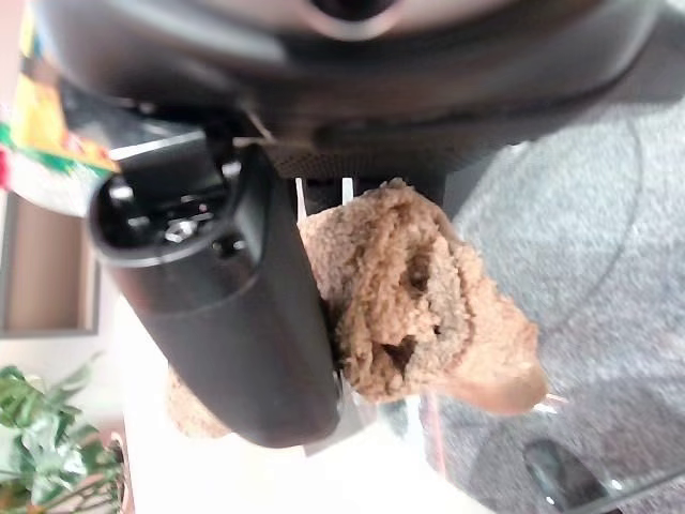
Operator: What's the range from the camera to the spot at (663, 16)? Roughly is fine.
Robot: Roughly 7 cm.
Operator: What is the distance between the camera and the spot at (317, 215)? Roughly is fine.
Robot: The depth is 9 cm.
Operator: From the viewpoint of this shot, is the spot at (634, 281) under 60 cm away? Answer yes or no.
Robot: Yes
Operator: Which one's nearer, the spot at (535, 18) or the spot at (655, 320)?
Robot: That would be the spot at (535, 18).
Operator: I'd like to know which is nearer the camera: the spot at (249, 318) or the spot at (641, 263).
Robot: The nearer one is the spot at (249, 318).
